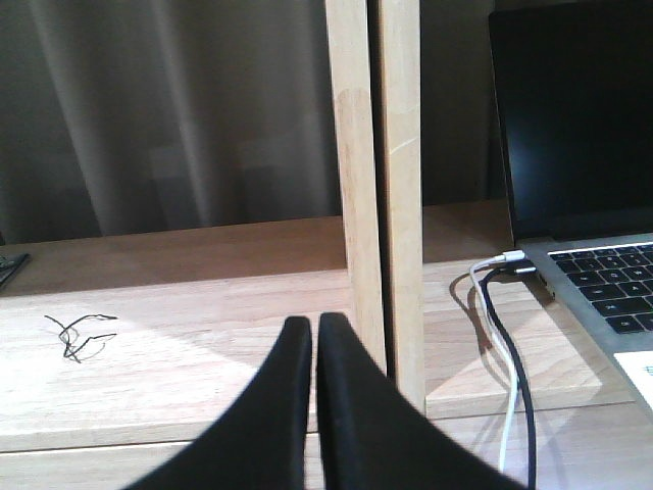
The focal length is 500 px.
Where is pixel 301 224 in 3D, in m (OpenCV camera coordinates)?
(-0.015, 0.001, 0.598)

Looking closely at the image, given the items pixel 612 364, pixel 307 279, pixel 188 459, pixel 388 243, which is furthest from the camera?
pixel 307 279

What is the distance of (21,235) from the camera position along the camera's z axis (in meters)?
0.69

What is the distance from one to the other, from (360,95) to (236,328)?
0.24m

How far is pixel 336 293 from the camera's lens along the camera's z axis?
1.461ft

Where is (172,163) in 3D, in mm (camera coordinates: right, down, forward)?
(-184, -78, 658)

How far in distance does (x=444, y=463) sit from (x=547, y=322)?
360 millimetres

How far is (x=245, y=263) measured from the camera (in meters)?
0.52

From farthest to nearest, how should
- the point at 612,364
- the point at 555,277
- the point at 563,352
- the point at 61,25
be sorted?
1. the point at 61,25
2. the point at 555,277
3. the point at 563,352
4. the point at 612,364

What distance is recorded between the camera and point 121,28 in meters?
0.59

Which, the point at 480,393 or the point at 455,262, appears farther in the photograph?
the point at 455,262

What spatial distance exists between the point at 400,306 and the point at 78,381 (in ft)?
0.81

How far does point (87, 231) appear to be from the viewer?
27.28 inches

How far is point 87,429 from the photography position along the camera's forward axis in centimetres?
33.4

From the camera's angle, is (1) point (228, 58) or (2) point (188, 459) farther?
(1) point (228, 58)

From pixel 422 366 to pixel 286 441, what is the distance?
0.872ft

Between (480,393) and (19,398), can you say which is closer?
(480,393)

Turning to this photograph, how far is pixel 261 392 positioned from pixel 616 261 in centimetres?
42.5

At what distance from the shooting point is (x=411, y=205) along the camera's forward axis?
27.0 centimetres

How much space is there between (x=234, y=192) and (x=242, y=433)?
0.62 metres

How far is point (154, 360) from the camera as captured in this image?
0.39 m

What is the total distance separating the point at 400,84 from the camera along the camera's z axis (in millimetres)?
244

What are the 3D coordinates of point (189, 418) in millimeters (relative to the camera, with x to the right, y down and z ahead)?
(-82, 127, 333)
